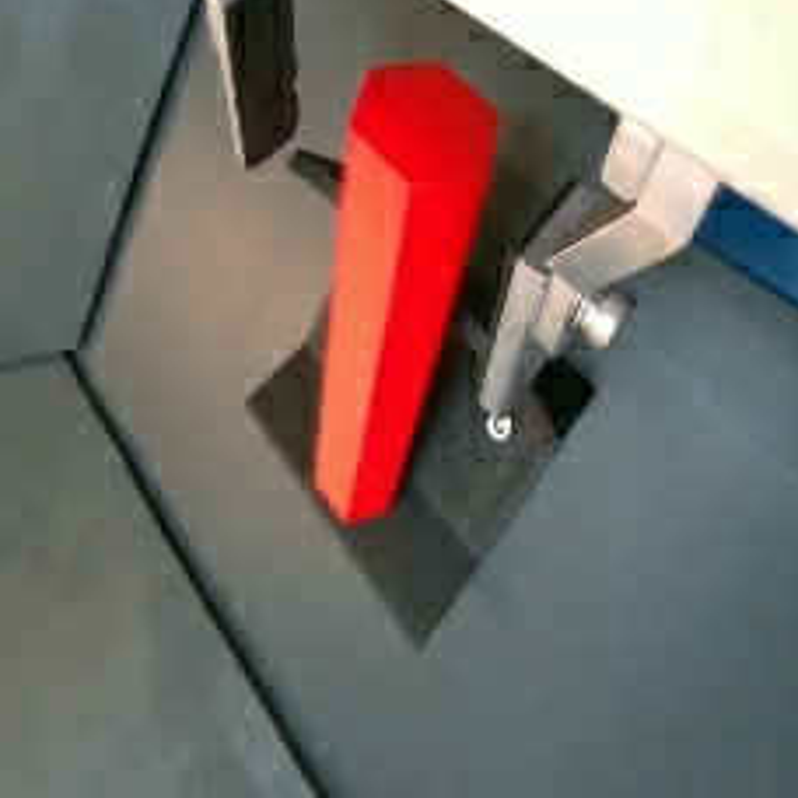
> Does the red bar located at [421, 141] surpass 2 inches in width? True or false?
false
